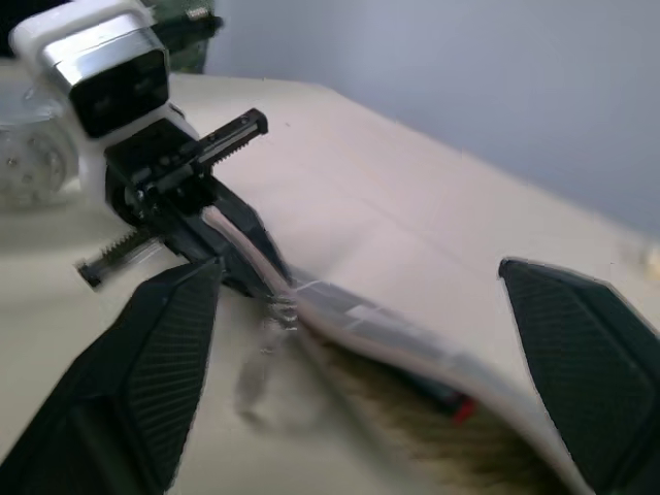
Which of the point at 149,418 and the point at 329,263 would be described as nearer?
the point at 149,418

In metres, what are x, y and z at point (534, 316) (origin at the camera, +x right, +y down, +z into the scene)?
(0.044, 0.015, 0.086)

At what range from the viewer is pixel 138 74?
0.160 metres

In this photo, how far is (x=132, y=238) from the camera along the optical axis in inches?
7.37

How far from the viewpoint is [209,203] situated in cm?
18.7

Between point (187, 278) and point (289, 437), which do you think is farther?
point (289, 437)

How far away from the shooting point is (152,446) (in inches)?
2.50

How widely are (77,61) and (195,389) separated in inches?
5.17

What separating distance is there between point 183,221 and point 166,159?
0.030 metres

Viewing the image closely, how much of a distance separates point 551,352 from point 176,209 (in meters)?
0.155

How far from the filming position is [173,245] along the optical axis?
189 millimetres

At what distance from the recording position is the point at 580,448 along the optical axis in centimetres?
7.1

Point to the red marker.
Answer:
[461, 411]

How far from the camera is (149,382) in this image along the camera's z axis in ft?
0.208

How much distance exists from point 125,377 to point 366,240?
31.4 centimetres

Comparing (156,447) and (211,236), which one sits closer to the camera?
(156,447)

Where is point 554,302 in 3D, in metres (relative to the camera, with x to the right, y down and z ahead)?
(0.044, 0.011, 0.079)

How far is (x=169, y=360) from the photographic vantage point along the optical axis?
70 mm
